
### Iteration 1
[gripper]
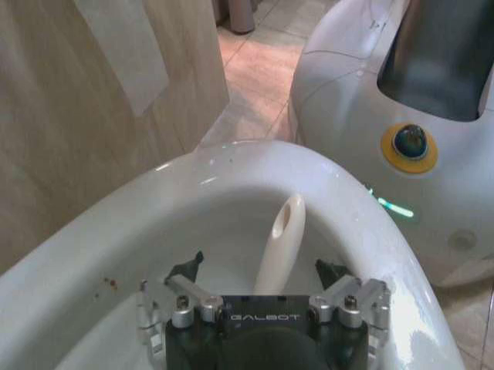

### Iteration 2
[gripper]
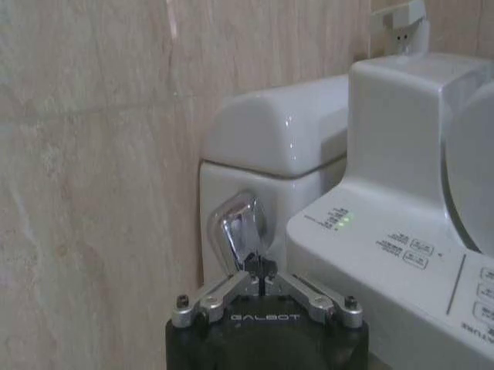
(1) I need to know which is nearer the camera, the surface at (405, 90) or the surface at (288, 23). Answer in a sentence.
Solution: The surface at (405, 90) is closest.
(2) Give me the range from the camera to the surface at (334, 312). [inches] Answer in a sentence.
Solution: It's about 5.1 inches away.
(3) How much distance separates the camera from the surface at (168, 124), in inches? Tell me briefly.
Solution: 13.6 inches.
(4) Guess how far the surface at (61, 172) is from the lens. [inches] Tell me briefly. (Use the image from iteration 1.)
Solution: 19.2 inches, roughly.
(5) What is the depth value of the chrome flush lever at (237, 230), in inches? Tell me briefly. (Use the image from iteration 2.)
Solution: Somewhere near 8.3 inches.
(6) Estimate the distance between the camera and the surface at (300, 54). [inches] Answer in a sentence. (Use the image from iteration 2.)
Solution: The depth is 21.9 inches.
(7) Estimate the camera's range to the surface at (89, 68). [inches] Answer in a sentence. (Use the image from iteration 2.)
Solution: The camera is 10.9 inches from the surface at (89, 68).
